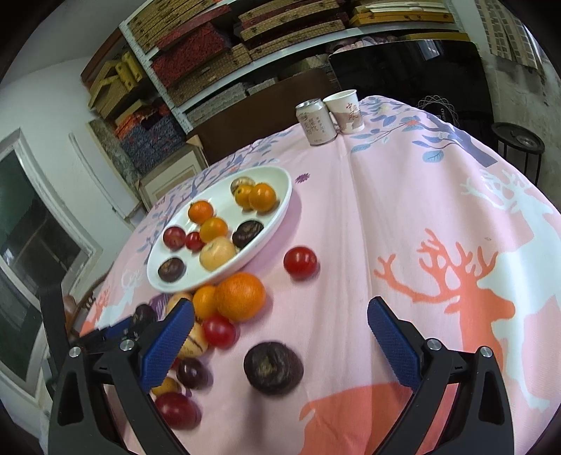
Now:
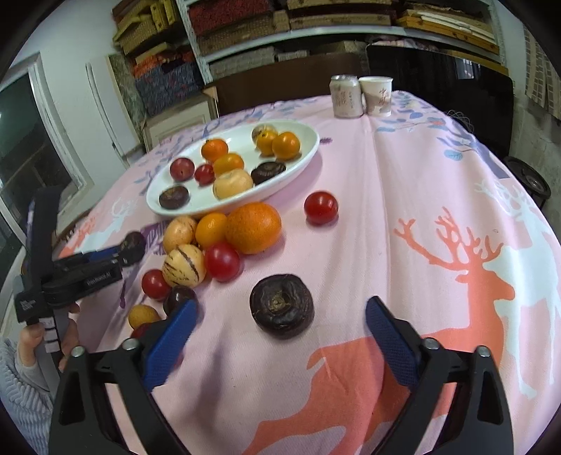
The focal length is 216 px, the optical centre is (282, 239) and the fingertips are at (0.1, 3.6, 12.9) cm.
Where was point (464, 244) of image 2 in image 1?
[453, 266]
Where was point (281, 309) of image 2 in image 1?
[269, 374]
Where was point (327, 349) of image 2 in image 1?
[315, 402]
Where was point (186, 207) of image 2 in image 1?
[183, 278]
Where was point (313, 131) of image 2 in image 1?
[286, 173]
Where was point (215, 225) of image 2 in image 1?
[207, 299]
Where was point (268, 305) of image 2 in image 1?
[258, 371]
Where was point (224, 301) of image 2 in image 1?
[228, 364]
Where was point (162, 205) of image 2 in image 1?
[162, 279]
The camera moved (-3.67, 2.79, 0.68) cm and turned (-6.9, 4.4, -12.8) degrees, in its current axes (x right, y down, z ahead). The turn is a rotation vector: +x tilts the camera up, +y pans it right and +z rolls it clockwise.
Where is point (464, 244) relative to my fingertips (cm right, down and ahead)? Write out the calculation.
Match in image 1: (453, 266)
Lens distortion: too large to triangulate
Depth by eye ≈ 13.5 cm
Right of the camera ≈ 15.5 cm
Down from the camera ≈ 0.5 cm
From the fingertips = (right, down, depth) - fingertips = (15.5, 0.5, 13.5) - (0.1, 3.6, 12.9) = (15.4, -3.1, 0.6) cm
Between the fingers? no
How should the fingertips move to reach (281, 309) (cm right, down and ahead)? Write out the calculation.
Match in image 1: (269, 374)
Lens distortion: too large to triangulate
Depth by eye ≈ 12.7 cm
Right of the camera ≈ -0.1 cm
Down from the camera ≈ 4.3 cm
From the fingertips = (right, down, depth) - fingertips = (-0.1, 4.3, 12.7) - (0.1, 3.6, 12.9) = (-0.2, 0.7, -0.2) cm
Between the fingers? yes
